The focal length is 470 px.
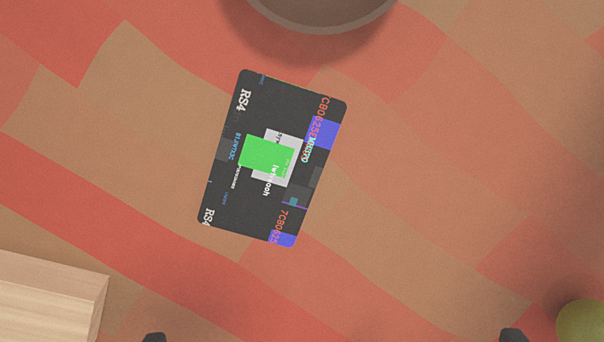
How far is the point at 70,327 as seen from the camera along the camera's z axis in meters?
0.247

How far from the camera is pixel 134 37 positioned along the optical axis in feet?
0.700

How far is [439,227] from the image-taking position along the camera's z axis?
258mm

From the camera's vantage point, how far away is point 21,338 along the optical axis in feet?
0.816

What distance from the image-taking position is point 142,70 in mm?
219

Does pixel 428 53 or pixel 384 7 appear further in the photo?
pixel 428 53

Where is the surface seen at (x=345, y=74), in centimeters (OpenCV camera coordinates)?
(2.1, -4.6, 22.3)

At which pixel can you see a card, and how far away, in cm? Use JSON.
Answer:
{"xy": [269, 158], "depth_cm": 23.8}

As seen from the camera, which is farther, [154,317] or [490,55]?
[154,317]

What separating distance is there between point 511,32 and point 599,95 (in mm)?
57

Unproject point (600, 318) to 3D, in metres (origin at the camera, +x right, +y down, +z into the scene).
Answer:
(0.160, 0.079, 0.254)

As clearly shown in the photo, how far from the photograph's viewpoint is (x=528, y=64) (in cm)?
22.4

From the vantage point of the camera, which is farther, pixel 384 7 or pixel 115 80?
pixel 115 80

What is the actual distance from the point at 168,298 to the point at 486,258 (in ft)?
0.599

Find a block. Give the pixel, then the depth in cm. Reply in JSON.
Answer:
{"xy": [48, 301], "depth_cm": 24.0}

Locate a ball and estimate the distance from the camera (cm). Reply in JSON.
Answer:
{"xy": [581, 321], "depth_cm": 25.7}

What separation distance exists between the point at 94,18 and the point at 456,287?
0.773 feet

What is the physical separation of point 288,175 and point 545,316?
0.181 meters

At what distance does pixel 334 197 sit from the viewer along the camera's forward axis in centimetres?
24.8

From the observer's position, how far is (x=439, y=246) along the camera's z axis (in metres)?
0.263
